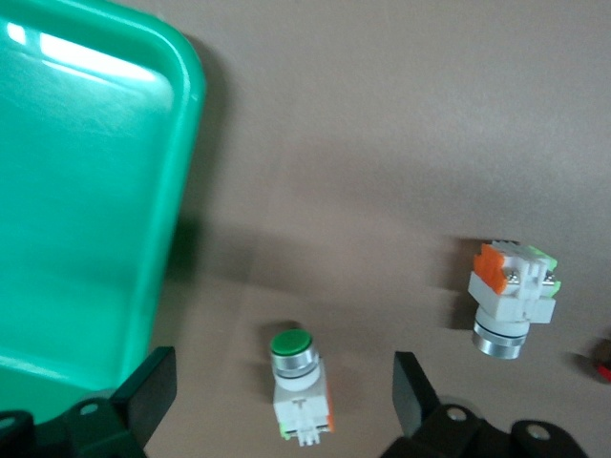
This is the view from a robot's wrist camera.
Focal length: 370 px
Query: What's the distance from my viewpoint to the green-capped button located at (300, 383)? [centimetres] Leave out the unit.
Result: 21.4
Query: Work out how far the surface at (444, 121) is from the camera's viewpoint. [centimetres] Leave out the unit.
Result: 19.7
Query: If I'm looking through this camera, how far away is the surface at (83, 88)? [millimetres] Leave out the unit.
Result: 192
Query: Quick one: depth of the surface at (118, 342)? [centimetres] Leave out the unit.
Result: 23.8
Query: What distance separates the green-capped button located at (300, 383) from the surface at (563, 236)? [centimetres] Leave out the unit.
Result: 17.7
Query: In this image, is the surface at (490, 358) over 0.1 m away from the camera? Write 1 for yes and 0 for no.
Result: 1
